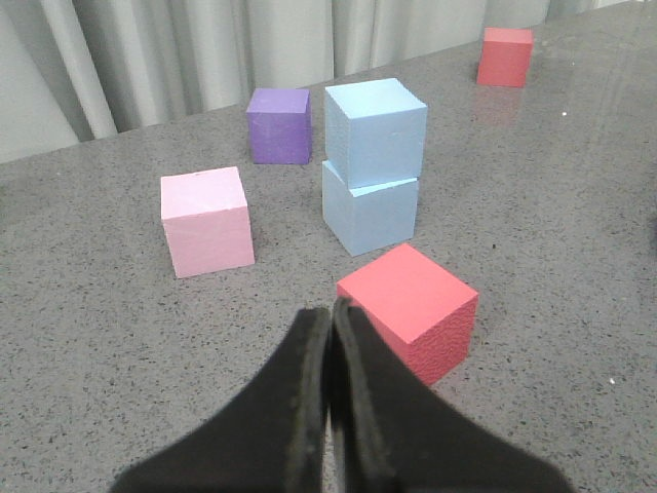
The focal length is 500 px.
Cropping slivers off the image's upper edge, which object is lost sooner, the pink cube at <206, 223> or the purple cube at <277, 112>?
The purple cube
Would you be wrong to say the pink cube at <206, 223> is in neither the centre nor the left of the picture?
Yes
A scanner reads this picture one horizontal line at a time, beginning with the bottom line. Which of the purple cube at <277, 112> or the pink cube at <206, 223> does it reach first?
The pink cube
